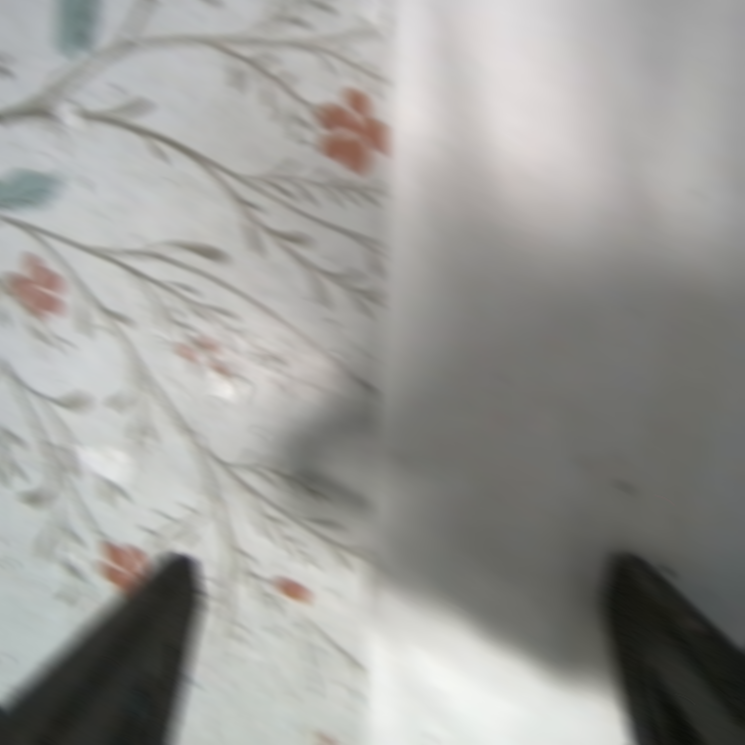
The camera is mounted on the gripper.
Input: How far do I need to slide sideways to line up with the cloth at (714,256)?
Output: right 5.3 centimeters
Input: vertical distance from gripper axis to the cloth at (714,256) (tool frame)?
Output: up 5.7 centimeters
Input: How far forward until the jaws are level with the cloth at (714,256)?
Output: 1.5 centimeters
